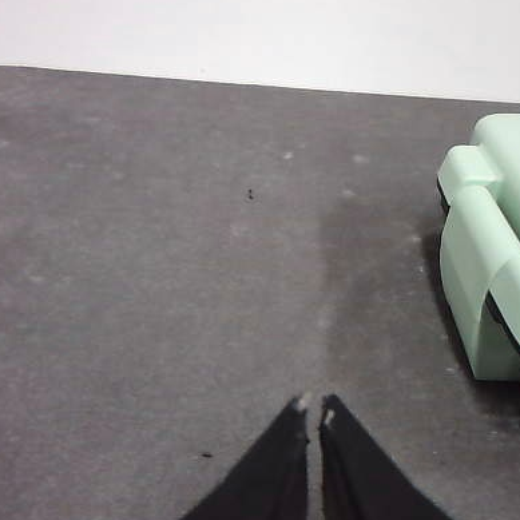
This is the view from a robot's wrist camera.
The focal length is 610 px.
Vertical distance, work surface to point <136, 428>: 0 cm
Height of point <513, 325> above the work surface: 6 cm
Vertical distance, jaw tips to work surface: 12 cm
